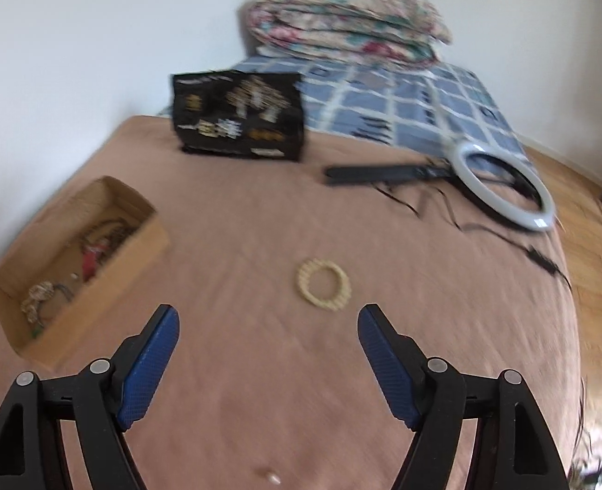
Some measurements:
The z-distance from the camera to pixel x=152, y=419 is 21.8 centimetres.
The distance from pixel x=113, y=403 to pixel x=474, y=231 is 45.4 centimetres.
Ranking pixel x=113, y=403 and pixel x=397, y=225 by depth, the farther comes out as pixel x=397, y=225.
